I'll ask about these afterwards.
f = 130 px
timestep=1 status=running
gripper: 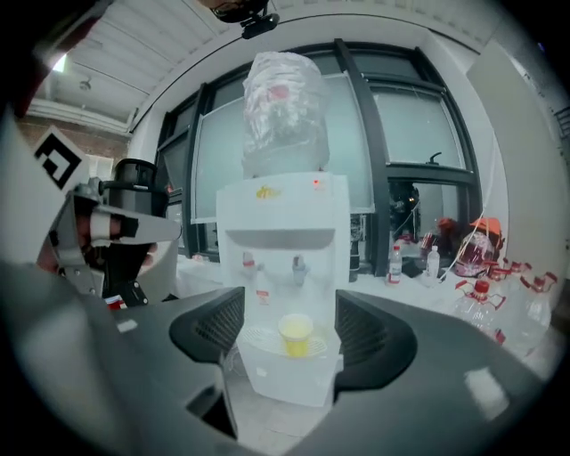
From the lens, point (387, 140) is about 72.6 cm away.
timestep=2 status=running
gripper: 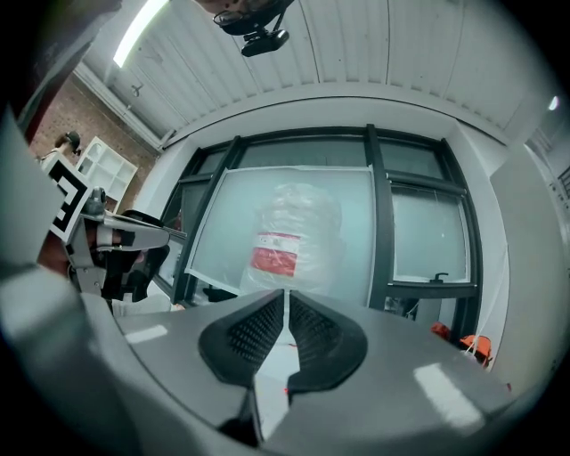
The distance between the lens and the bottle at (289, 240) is 32.2 cm.
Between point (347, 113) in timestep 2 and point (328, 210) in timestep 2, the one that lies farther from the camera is point (347, 113) in timestep 2.
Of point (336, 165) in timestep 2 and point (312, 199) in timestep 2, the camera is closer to point (312, 199) in timestep 2.
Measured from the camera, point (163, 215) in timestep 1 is 76.9 cm away.
